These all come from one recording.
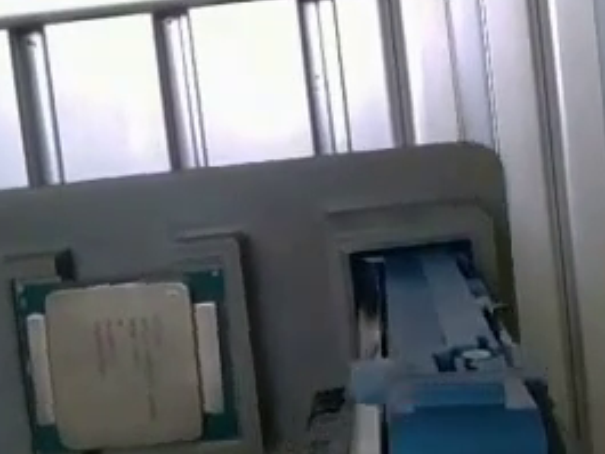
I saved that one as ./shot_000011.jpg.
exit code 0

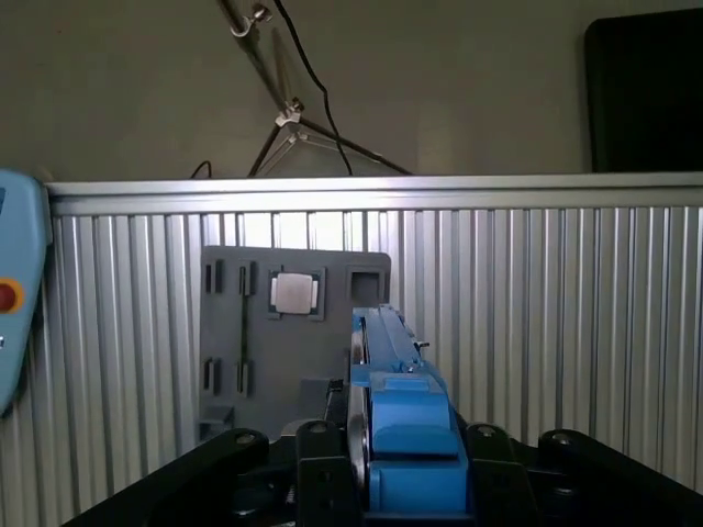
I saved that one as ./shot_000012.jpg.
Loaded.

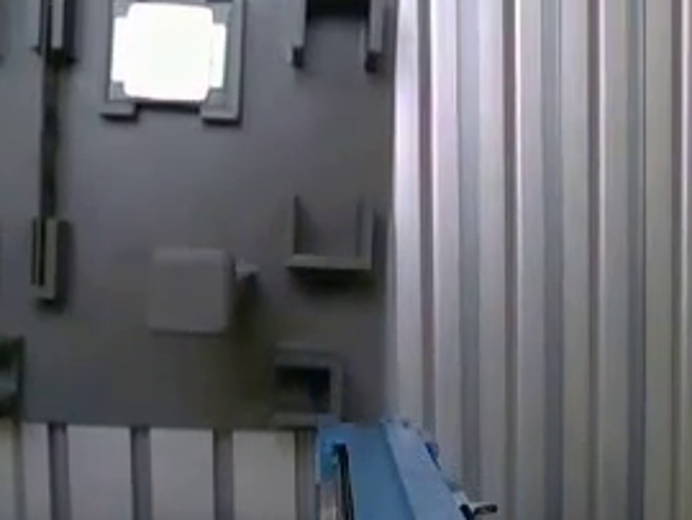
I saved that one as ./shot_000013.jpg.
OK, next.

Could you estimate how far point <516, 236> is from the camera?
48.1 centimetres
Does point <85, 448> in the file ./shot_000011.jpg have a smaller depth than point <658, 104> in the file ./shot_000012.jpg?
yes
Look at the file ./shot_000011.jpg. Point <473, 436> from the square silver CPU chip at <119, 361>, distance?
13.7 centimetres
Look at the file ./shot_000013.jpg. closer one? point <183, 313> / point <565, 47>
point <183, 313>
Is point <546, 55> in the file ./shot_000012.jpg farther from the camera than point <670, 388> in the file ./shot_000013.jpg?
yes
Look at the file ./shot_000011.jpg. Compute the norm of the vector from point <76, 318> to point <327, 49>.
9.5 centimetres
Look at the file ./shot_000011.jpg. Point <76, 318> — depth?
23.2 centimetres
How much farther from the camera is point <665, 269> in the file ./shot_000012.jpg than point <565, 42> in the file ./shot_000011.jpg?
24.8 centimetres
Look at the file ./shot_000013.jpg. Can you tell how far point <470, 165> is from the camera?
48.1 centimetres
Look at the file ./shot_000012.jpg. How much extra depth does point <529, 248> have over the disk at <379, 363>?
33.3 centimetres
